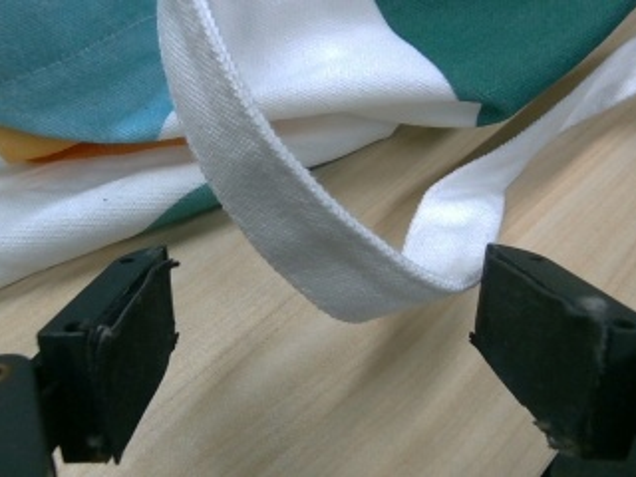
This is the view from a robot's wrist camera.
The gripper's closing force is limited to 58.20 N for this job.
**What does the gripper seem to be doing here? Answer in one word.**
Grasping

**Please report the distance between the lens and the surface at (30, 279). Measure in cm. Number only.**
13.7

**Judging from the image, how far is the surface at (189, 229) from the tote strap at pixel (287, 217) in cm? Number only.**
8.7

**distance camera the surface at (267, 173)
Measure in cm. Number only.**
6.8

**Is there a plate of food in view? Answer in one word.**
No

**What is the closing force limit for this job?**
58.20 N

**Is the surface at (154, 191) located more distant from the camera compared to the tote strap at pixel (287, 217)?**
Yes

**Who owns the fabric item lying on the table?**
The photo can't show who owns it.

